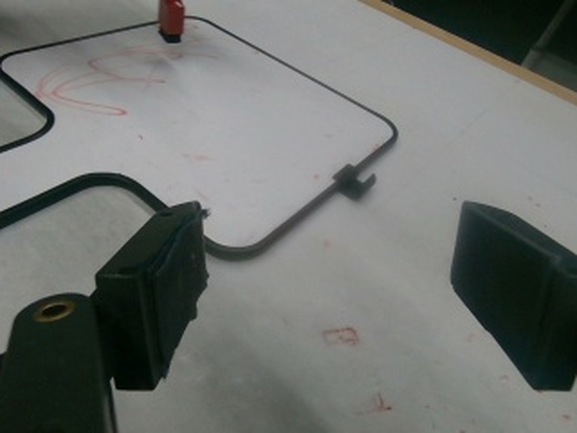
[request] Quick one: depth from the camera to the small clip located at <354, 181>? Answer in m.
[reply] 0.210 meters
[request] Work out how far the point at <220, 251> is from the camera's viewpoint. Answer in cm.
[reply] 16.6 centimeters
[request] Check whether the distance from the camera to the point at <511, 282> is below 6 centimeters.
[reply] no
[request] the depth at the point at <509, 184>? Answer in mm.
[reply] 242 millimeters
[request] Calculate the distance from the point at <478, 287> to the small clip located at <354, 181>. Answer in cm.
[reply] 12.6 centimeters
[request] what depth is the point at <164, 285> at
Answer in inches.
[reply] 2.9 inches
